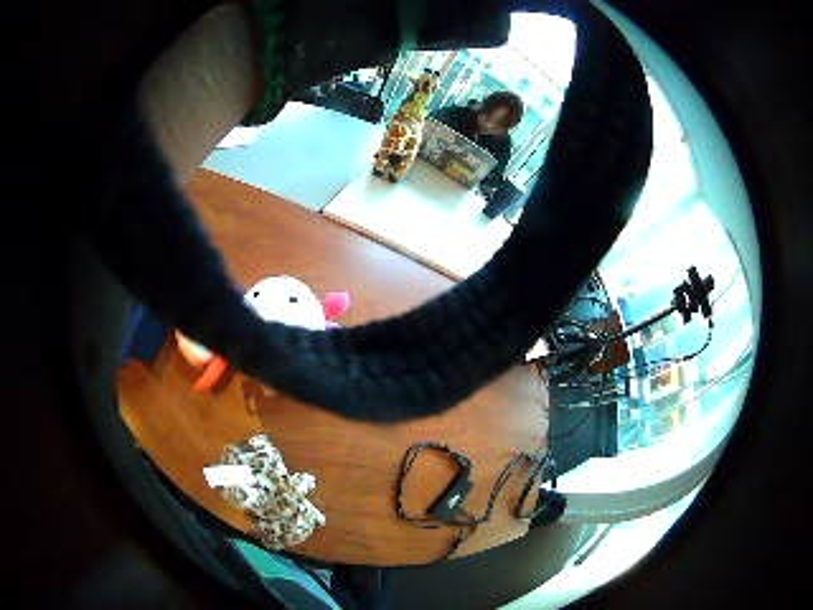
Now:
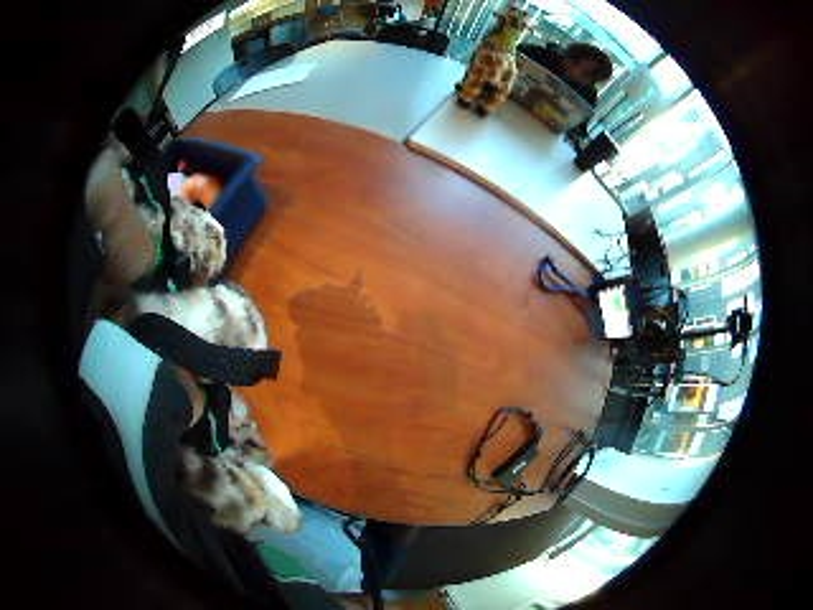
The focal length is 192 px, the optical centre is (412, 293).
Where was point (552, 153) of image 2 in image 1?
[460, 207]
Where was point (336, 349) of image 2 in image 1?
[252, 389]
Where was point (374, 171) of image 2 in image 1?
[292, 237]
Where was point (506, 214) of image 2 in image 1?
[408, 268]
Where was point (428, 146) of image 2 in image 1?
[339, 214]
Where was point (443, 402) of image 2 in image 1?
[352, 439]
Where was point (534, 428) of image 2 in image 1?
[457, 460]
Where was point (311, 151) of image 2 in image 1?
[244, 216]
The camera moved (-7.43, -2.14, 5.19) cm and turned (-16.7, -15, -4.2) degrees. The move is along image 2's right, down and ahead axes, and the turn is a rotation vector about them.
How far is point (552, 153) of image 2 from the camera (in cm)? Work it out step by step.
Match in image 1: (460, 207)
Lens distortion: too large to triangulate
Estimated depth ≈ 40.5 cm
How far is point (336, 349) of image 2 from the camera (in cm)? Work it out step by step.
Match in image 1: (252, 389)
Lens distortion: too large to triangulate
Estimated depth ≈ 23.0 cm
